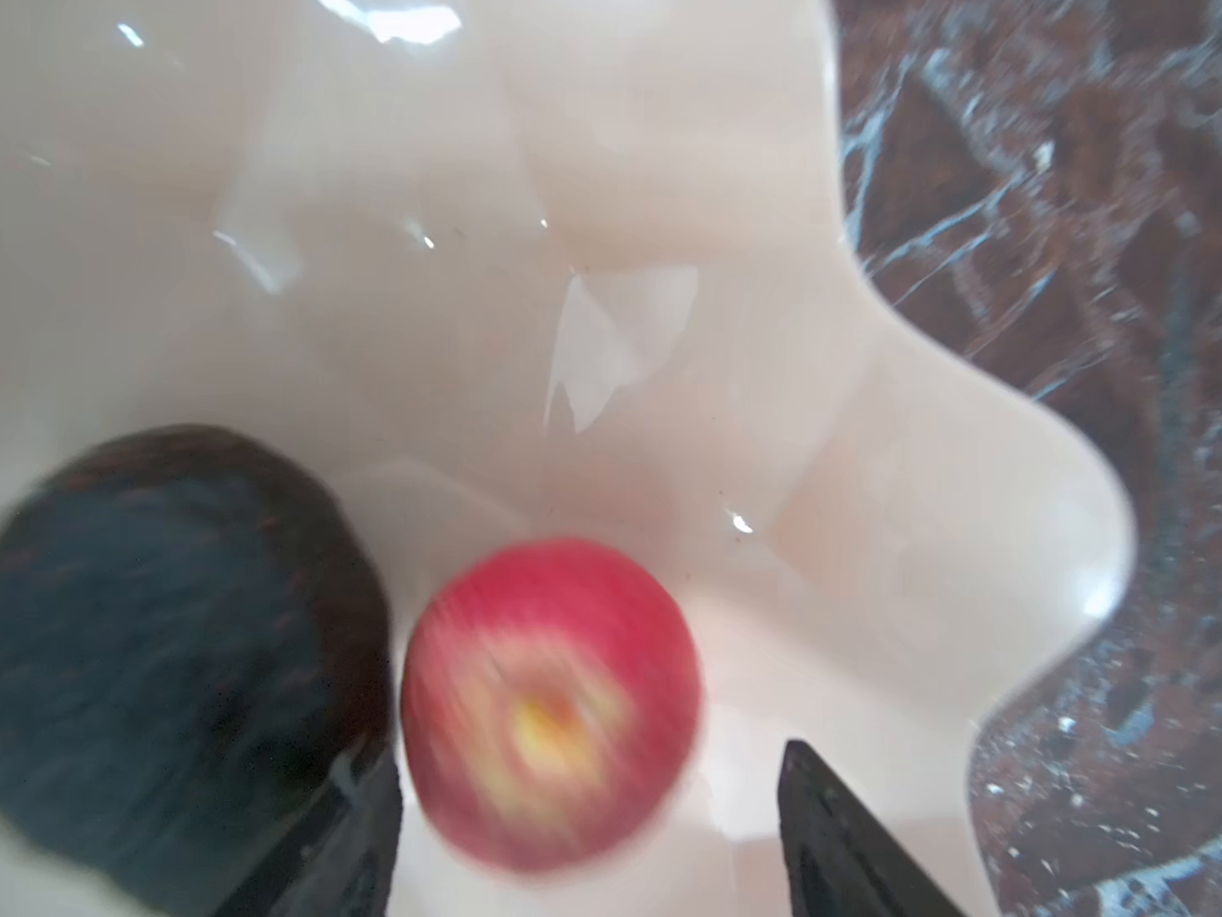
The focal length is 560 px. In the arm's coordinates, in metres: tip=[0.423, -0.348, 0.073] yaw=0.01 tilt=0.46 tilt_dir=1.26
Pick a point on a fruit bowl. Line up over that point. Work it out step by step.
Fruit bowl: pixel (917, 477)
Where the gripper would land: (582, 780)
Gap right in the image ≈ 0.059 m
Gap up in the image ≈ 0.047 m
Image right, in the arm's axes = (cos(yaw), sin(yaw)) = (cos(0.01), sin(0.01)) = (1.000, 0.010)
Image up, in the arm's axes = (-sin(yaw), cos(yaw)) = (-0.010, 1.000)
Move = gap right · image right + gap up · image up = 0.059 · (1.000, 0.010) + 0.047 · (-0.010, 1.000) = (0.059, 0.048) m
Target = tip + move = (0.423, -0.348) + (0.059, 0.048) = (0.482, -0.300) m
Length of the move = √(0.059² + 0.048²) = 0.076 m
Lined up already (within 0.02 m)? 0.076 ≥ 0.02, so no
